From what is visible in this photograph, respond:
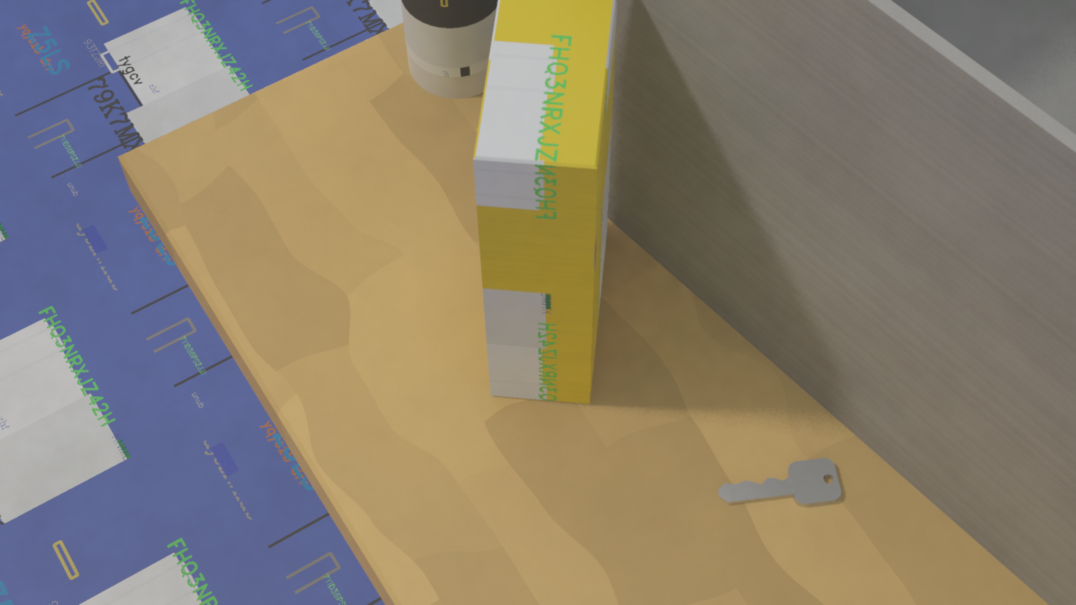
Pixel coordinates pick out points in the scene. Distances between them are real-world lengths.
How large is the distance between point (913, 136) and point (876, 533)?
0.618 feet

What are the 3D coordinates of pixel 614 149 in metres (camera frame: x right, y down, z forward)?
(0.031, -0.062, 0.668)

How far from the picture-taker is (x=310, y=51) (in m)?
1.64

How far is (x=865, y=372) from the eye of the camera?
61.9 centimetres

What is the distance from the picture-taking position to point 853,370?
0.62 metres

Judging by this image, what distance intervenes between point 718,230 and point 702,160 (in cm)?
3.6

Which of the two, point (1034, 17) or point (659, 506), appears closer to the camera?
point (659, 506)

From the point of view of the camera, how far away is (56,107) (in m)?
1.60

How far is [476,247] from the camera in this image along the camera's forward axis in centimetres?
70.5

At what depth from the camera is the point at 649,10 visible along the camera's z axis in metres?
0.58

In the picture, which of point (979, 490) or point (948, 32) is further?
point (948, 32)

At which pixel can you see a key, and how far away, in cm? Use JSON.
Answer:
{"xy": [795, 485], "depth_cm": 64.0}

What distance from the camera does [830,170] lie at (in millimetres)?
554

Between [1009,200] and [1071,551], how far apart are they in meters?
0.16

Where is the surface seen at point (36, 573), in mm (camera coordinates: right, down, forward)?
(-409, 221, 1344)

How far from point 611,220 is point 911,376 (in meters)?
0.17

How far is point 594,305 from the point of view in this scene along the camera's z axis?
61.8 centimetres

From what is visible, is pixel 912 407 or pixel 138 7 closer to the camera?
pixel 912 407
